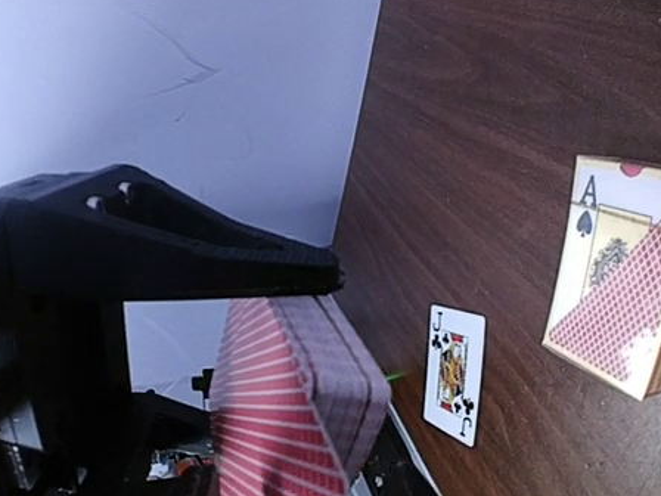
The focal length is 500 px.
From this vantage point, how far off is the surface at [564, 368]?
A. 46.5cm
B. 23.7cm
B

What distance is the surface at [6, 62] from the camera at?
A. 40.6cm
B. 24.1cm
A

From where this photo was taken, how far away is the surface at [313, 148]?
A. 54.5cm
B. 92.2cm
C. 19.0cm
D. 32.2cm
A

How distant is the surface at [18, 248] from the surface at [337, 95]?
A. 78.5cm
B. 135.0cm
C. 232.5cm
D. 45.6cm
D

Estimate the distance from the camera to the surface at [171, 173].
A. 33.7cm
B. 52.0cm
C. 21.9cm
B

